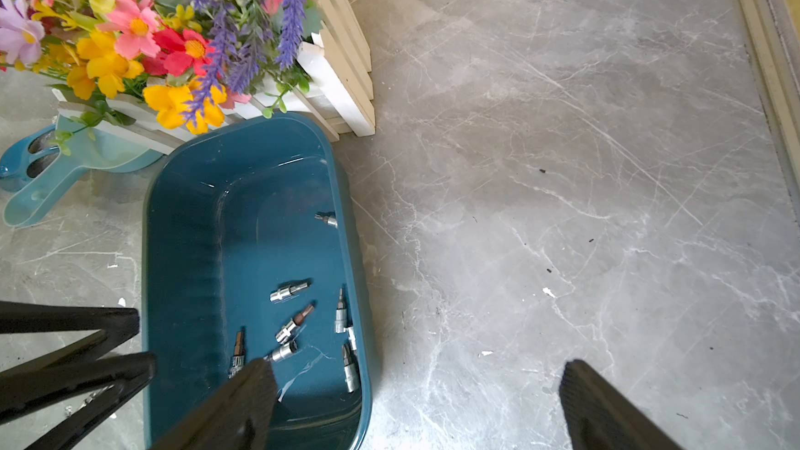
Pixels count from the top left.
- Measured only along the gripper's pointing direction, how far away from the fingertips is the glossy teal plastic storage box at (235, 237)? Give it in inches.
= 7.5
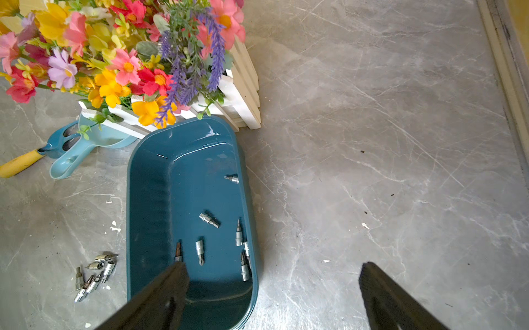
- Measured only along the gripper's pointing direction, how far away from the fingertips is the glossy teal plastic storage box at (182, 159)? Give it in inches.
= 8.9
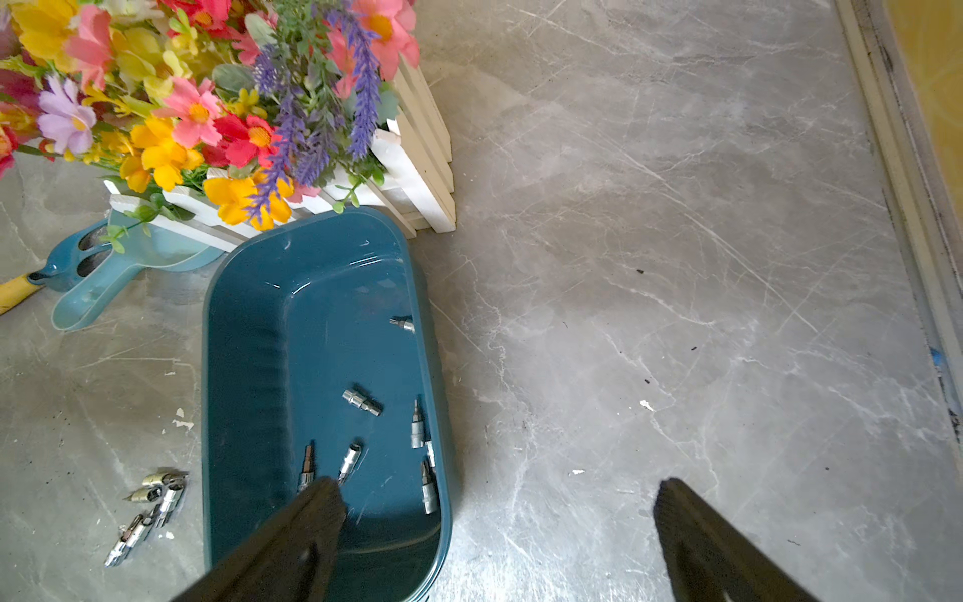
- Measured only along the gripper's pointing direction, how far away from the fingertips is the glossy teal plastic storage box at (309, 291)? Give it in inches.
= 8.7
